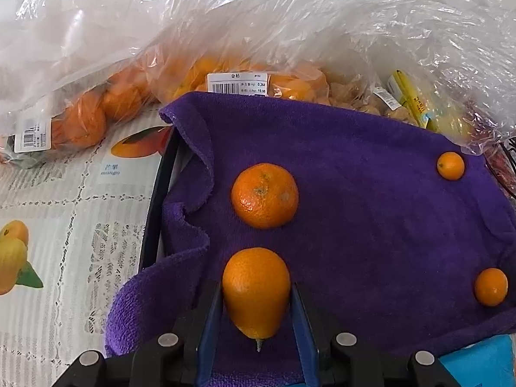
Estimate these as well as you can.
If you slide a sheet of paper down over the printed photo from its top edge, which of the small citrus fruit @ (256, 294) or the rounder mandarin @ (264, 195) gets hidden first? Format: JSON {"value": "the rounder mandarin"}
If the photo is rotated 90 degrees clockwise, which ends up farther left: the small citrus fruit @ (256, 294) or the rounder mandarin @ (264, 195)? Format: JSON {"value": "the small citrus fruit"}
